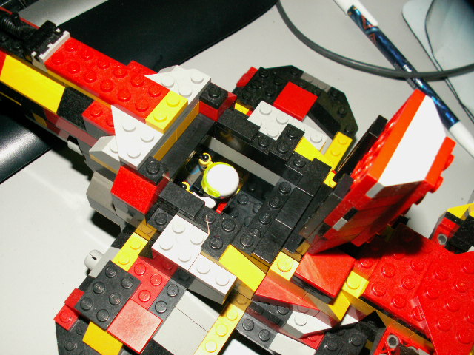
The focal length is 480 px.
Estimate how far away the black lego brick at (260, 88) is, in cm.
24.0
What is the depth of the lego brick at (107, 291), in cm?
19.5
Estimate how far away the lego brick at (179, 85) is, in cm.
18.4
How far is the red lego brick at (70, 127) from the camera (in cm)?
19.6
